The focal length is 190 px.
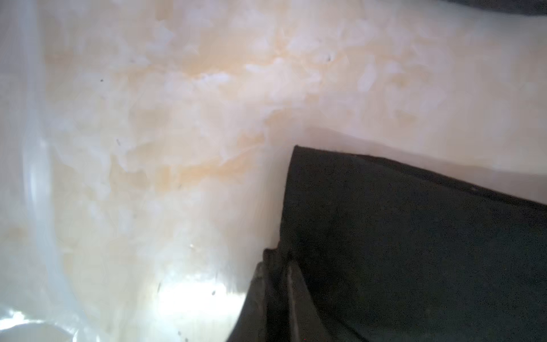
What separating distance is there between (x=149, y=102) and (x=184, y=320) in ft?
0.373

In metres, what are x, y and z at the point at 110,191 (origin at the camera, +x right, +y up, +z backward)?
(-0.089, -0.011, -0.104)

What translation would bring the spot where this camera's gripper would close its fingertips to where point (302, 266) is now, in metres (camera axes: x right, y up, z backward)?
(0.014, 0.003, -0.005)

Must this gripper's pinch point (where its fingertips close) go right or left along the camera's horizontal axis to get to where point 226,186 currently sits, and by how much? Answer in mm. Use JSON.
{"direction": "left", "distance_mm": 27}

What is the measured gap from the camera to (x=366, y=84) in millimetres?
101

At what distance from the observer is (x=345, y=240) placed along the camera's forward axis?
10.1 centimetres

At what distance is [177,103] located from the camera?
10.2 centimetres

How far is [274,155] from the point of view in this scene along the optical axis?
0.103m

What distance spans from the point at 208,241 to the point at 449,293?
134mm

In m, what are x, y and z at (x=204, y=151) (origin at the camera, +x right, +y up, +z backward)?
(-0.038, 0.008, -0.103)

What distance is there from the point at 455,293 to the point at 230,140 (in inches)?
5.64

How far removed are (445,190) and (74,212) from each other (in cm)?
19.6

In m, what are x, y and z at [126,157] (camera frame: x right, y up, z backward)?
(-0.080, 0.005, -0.103)

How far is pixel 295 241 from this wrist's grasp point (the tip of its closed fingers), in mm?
19

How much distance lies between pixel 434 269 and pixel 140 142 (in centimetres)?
17.0

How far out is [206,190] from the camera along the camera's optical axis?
0.104 m

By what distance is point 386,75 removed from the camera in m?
0.101

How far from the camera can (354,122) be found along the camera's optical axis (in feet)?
0.334

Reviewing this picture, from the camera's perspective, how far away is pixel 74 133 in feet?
0.335

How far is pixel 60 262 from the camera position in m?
0.105

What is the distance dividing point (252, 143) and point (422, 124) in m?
0.091

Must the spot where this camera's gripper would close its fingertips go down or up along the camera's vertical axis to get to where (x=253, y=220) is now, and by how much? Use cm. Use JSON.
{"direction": "up", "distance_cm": 2.4}
